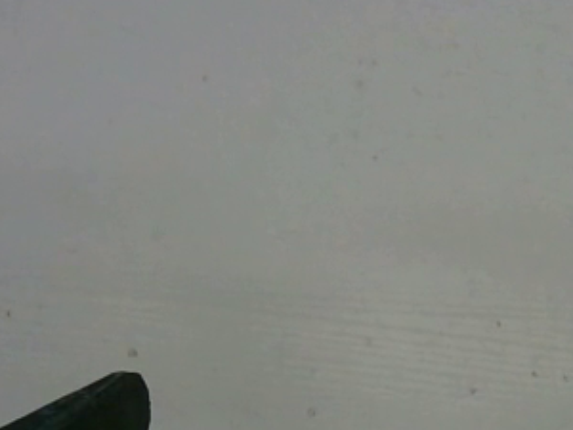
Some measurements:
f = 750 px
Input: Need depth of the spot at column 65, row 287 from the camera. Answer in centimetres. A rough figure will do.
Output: 38 cm
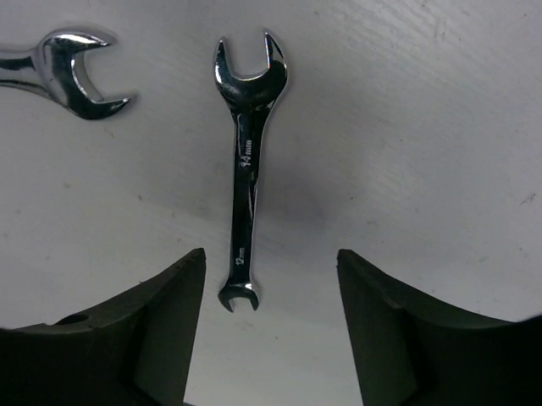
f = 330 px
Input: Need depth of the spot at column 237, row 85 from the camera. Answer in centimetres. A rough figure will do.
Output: 13 cm
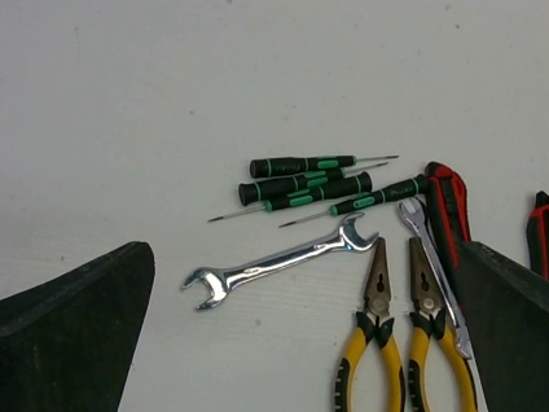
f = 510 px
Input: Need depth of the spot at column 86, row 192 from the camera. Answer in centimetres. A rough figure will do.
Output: 41 cm
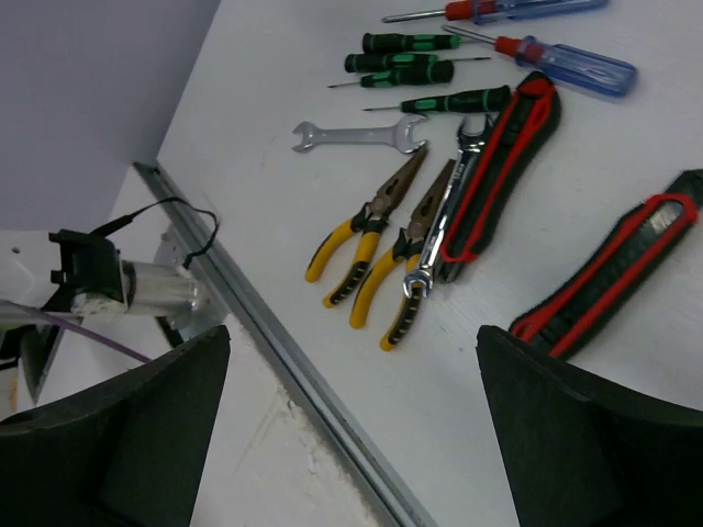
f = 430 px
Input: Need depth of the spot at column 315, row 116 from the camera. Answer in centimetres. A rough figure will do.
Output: 45 cm
